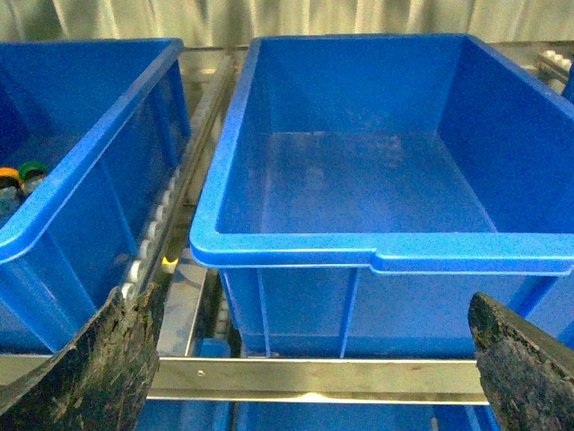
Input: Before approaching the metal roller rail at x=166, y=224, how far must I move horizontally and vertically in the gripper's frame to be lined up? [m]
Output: 0.176 m to the left and 0.184 m down
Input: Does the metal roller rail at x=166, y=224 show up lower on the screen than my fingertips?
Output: No
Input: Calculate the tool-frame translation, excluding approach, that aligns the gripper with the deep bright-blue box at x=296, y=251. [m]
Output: 0.002 m to the left and 0.059 m down
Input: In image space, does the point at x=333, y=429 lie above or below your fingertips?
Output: Below
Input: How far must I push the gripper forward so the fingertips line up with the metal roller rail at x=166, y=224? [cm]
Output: About 34.9 cm
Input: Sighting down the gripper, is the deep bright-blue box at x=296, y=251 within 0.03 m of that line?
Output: No
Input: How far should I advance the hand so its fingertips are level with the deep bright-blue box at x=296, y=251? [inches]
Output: About 4.2 in
